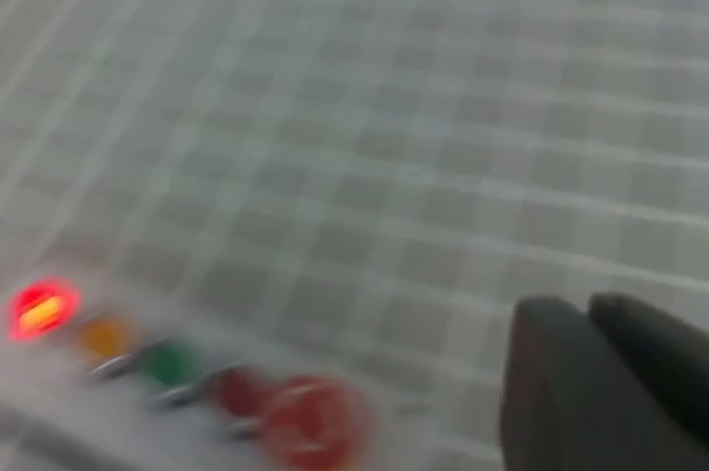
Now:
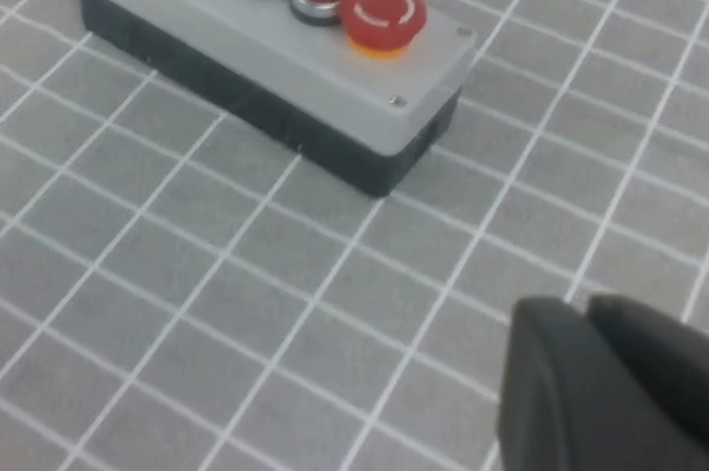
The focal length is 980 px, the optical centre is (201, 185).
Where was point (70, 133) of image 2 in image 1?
out of view
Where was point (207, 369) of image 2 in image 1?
out of view
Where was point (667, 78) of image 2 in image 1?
hidden
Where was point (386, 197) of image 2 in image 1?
out of view
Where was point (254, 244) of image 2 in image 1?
out of view
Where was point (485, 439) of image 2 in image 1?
out of view
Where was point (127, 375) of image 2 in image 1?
out of view
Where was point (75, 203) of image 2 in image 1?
out of view
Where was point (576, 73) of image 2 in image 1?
hidden
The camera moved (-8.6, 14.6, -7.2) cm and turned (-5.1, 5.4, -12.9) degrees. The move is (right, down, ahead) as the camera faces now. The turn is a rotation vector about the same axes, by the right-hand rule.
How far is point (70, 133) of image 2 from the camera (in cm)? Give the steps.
Match in image 1: out of view, so can't triangulate
Estimated depth ≈ 51.1 cm
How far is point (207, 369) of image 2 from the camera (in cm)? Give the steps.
Match in image 1: out of view, so can't triangulate
Estimated depth ≈ 42.8 cm
